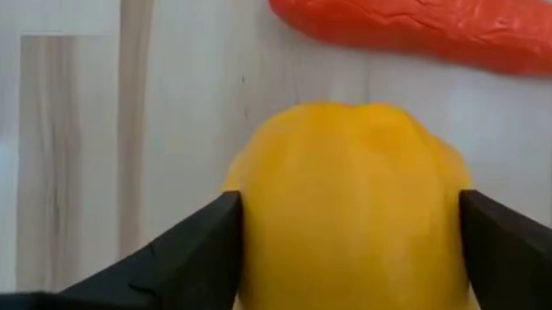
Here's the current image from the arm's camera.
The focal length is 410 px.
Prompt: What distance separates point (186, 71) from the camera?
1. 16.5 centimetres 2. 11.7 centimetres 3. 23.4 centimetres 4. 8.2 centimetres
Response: 1.

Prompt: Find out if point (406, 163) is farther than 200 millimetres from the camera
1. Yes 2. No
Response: 2.

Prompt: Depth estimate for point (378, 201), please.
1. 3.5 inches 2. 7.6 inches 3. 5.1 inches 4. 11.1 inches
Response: 1.

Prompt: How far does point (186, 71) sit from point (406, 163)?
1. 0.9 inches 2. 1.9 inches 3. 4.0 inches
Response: 3.

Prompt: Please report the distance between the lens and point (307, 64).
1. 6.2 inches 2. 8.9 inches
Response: 1.

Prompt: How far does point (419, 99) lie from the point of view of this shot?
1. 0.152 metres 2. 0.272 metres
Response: 1.

